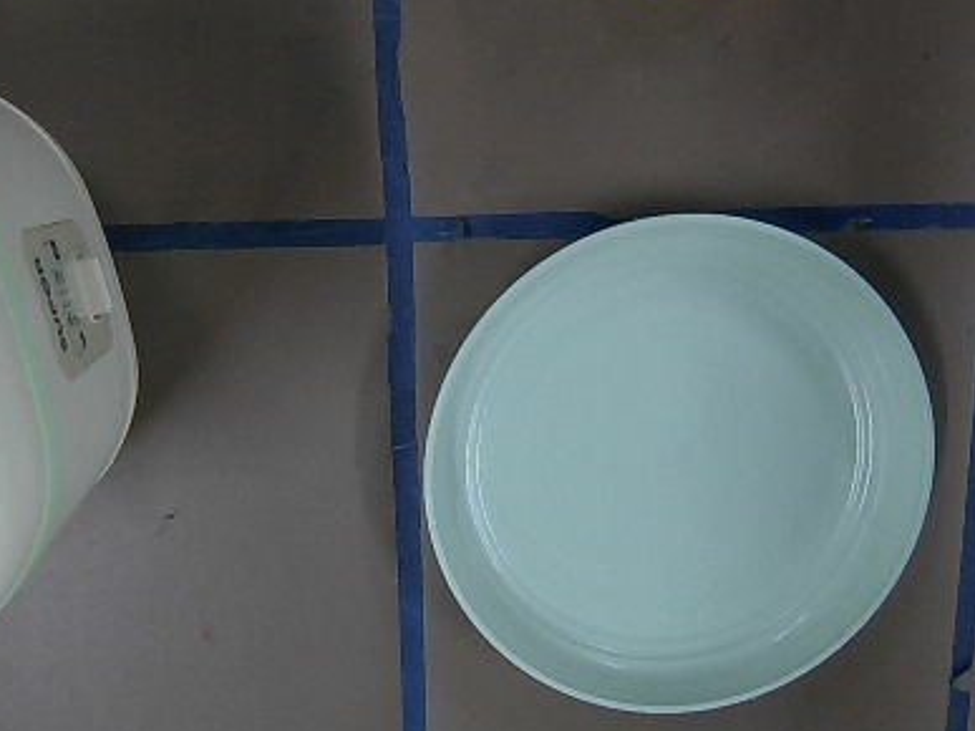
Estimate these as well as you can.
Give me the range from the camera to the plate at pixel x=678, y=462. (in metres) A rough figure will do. 0.47 metres
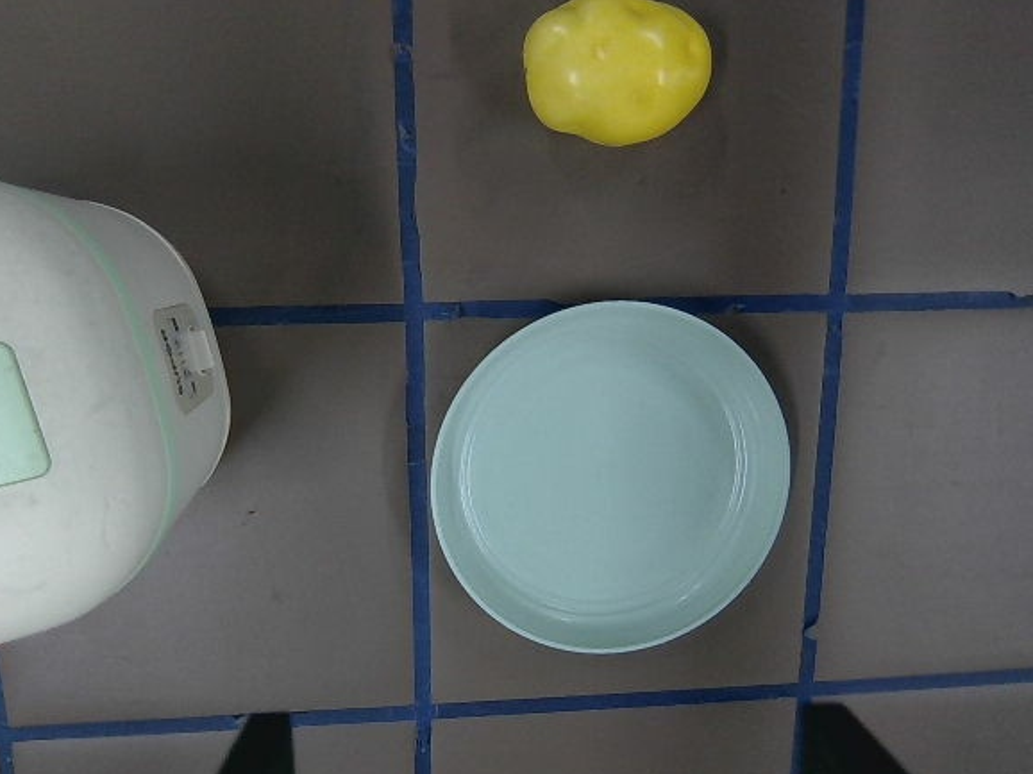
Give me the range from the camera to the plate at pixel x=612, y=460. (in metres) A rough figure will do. 0.47 metres
